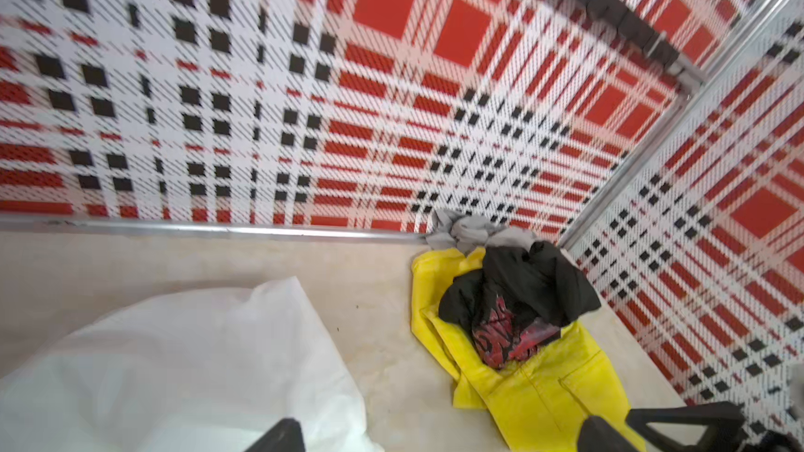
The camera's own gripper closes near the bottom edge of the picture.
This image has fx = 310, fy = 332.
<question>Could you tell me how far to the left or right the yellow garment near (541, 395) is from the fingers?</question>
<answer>5.8 inches right</answer>
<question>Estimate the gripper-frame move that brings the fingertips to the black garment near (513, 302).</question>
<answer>4.6 inches right; 7.1 inches down; 13.0 inches forward</answer>
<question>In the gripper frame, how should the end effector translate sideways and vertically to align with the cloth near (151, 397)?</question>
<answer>8.6 inches left; 4.3 inches down</answer>
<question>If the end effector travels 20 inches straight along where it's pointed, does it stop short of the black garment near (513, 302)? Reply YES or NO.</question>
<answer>NO</answer>
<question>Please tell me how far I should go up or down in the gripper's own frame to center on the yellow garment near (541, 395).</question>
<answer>10.5 inches down</answer>
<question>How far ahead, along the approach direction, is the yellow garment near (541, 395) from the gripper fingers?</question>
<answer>approx. 9.7 inches</answer>
